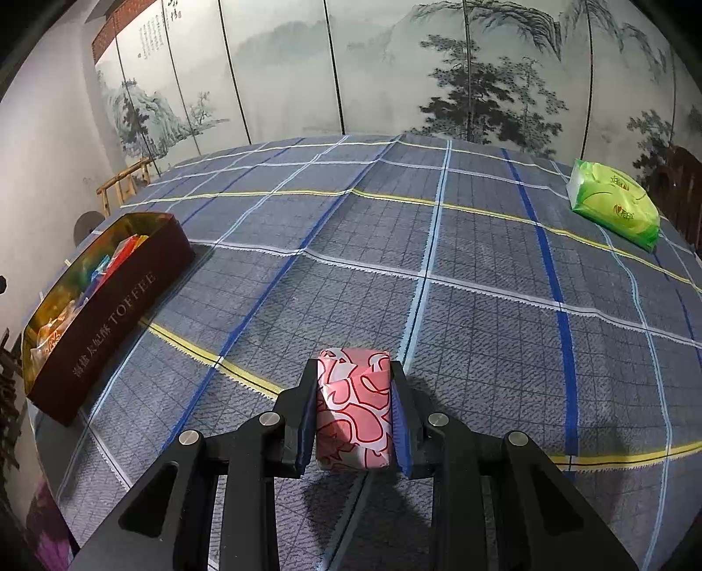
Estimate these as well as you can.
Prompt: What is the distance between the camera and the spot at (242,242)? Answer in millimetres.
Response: Somewhere near 245 millimetres.

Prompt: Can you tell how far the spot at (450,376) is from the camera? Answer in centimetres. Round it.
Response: Its depth is about 13 centimetres.

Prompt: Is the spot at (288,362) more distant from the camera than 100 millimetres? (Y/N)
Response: Y

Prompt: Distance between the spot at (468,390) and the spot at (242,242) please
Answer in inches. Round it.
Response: Around 9 inches.

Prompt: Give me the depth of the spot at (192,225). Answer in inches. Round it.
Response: Roughly 12 inches from the viewpoint.

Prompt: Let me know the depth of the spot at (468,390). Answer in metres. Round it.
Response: 0.13 metres from the camera.

